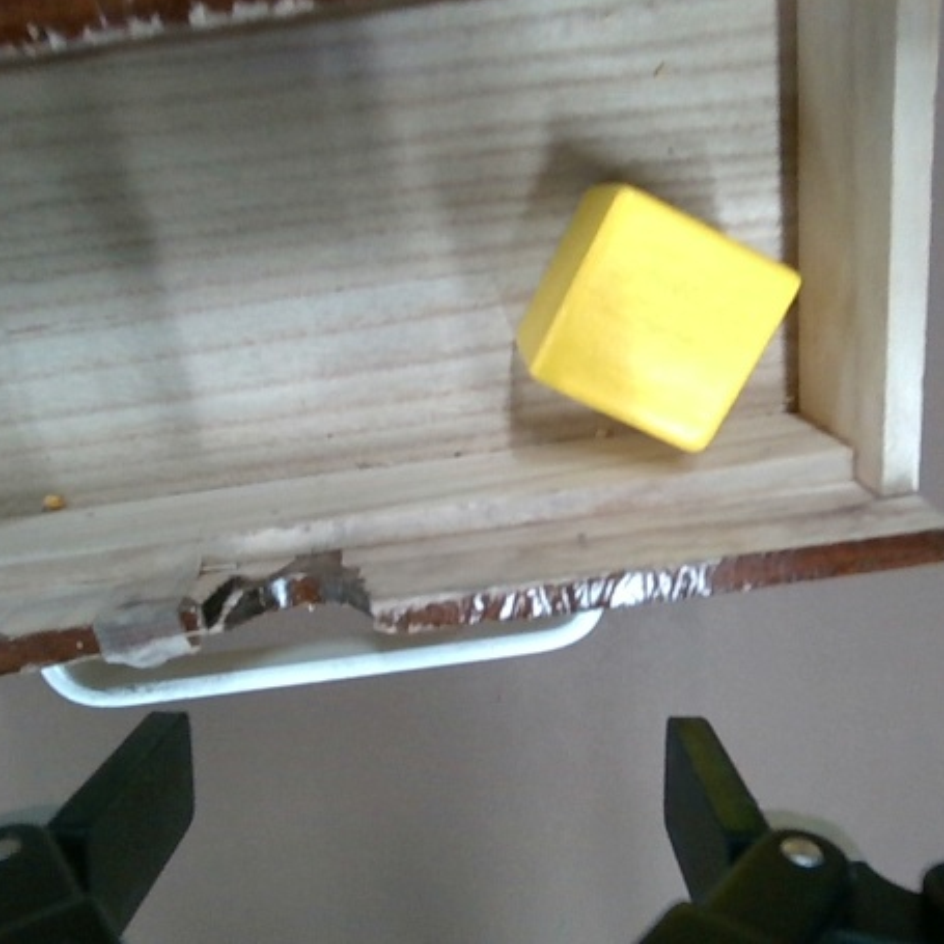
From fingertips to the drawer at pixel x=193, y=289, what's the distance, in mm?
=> around 146 mm
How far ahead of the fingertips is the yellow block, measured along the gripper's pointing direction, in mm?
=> around 31 mm
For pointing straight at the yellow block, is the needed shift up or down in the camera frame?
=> up
